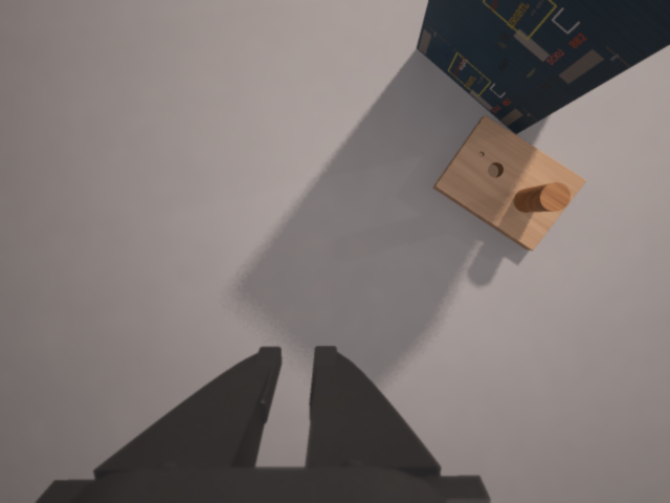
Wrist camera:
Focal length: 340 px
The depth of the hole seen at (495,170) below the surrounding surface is 11 mm.
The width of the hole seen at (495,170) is 12 mm.
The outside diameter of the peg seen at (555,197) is 18 mm.
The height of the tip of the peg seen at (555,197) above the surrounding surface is 43 mm.
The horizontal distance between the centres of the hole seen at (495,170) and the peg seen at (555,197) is 33 mm.
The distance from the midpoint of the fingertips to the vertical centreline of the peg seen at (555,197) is 157 mm.
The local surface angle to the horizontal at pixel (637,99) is 0 deg.
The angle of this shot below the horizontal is 82 deg.
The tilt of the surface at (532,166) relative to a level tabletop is 0 deg.
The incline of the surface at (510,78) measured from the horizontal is 90 deg.
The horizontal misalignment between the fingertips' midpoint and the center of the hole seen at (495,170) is 149 mm.
